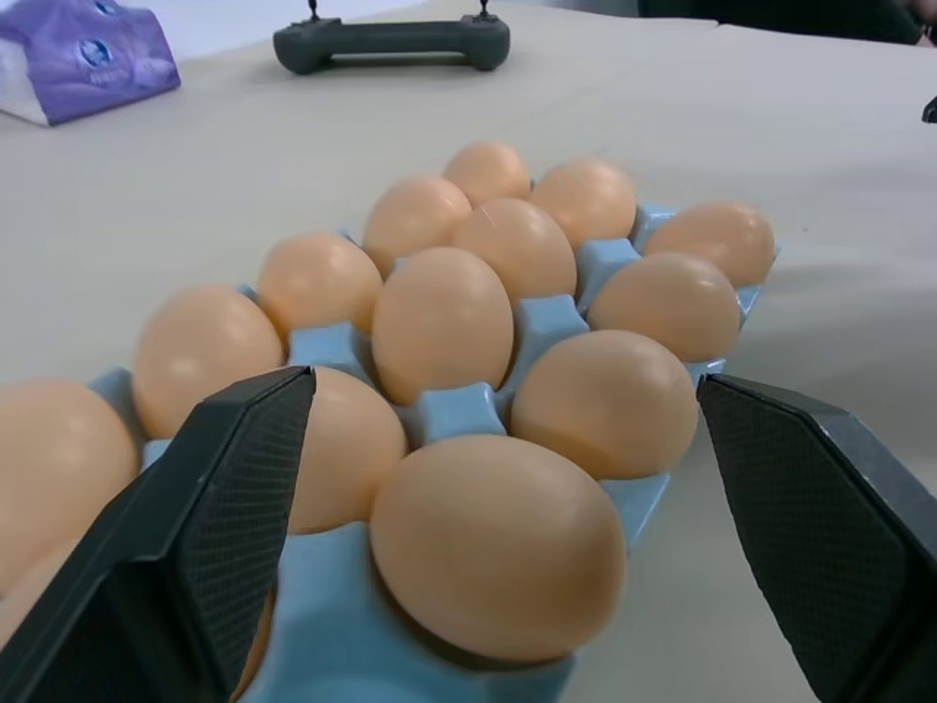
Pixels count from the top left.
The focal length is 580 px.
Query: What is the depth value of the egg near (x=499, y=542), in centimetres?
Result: 9.8cm
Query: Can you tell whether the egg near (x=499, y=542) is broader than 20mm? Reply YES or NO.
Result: YES
